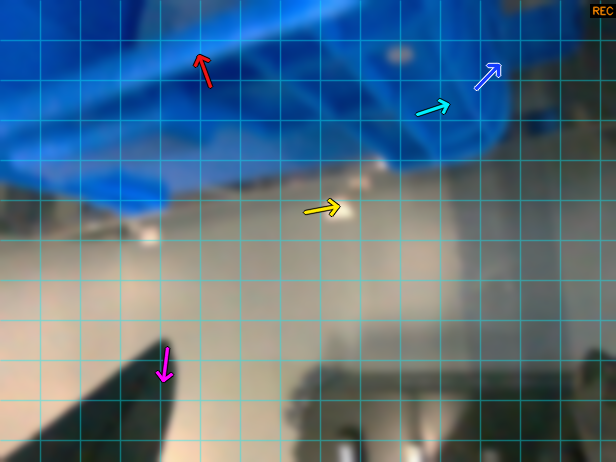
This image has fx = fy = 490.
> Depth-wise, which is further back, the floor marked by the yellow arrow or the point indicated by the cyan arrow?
the floor marked by the yellow arrow
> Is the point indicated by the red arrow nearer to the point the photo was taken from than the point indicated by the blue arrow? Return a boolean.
true
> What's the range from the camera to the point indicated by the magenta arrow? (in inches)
3.5 inches
